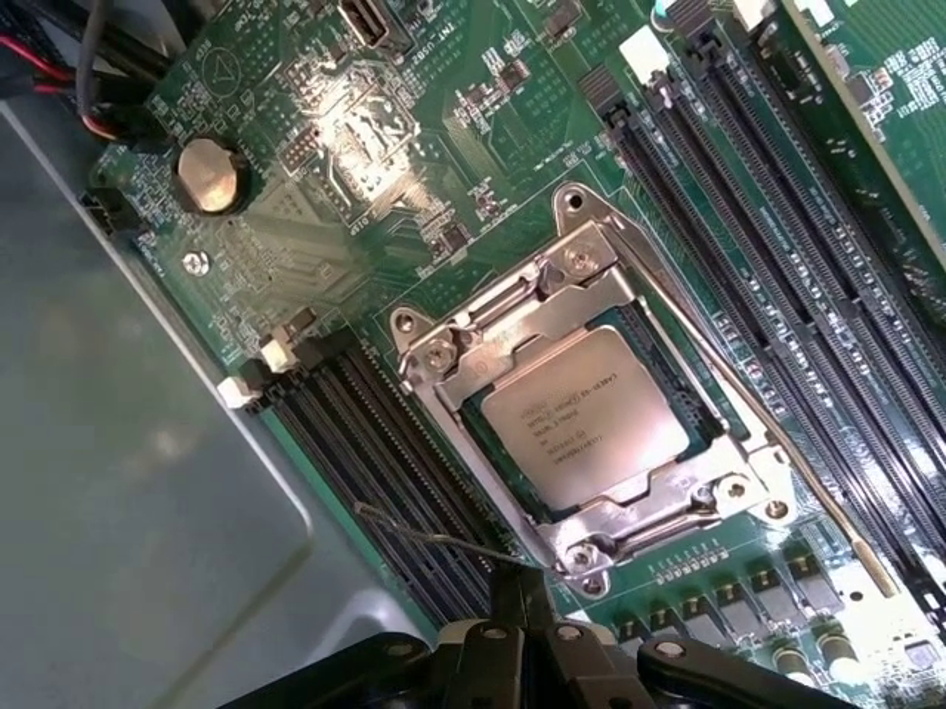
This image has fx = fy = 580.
### To keep a tool well away from the coin battery near [207, 173], on which side of the shiny metal retention bracket should it wait, right or left in the image?
Right

### To separate the shiny metal retention bracket from the coin battery near [207, 173] by inserting the gripper between them, on which side of the coin battery near [207, 173] does it enter in the image, left or right?
Right

